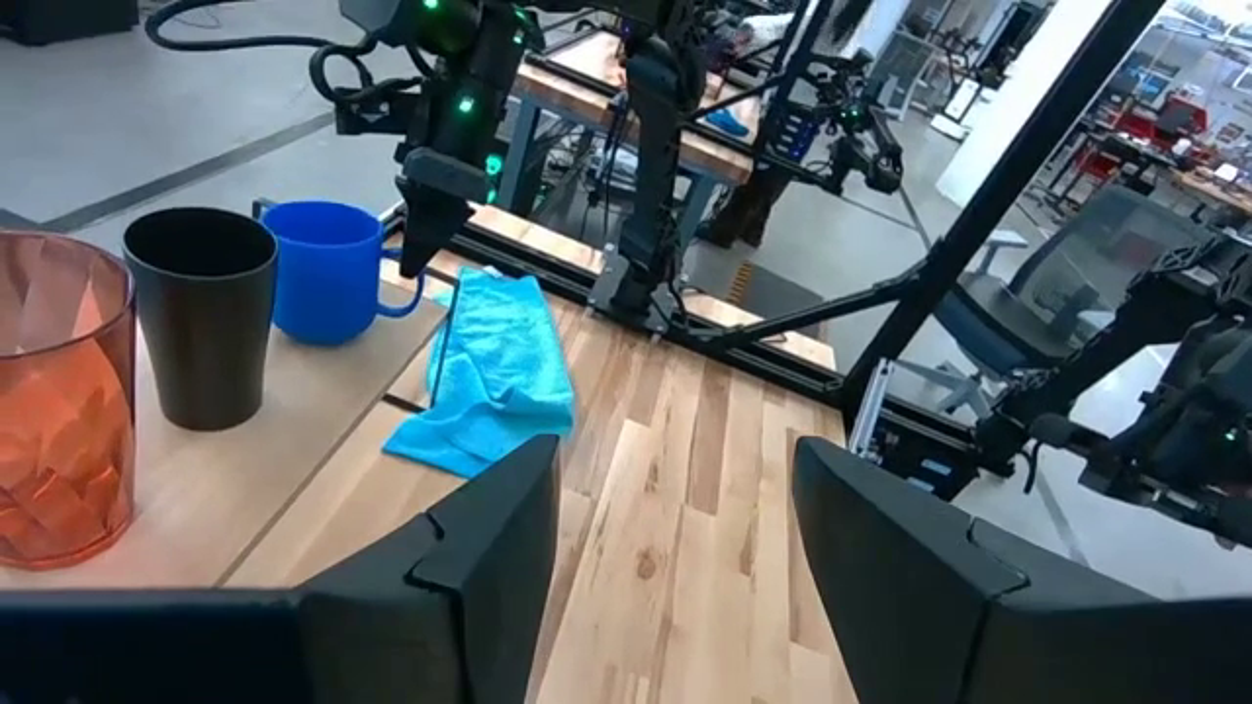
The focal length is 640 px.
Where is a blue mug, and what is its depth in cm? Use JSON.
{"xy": [327, 274], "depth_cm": 46.2}
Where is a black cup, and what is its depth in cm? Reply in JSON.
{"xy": [202, 251], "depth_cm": 38.7}
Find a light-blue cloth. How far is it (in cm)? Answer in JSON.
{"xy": [501, 403], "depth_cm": 69.7}
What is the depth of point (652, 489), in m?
0.72
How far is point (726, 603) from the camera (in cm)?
63.4
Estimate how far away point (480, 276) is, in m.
0.92
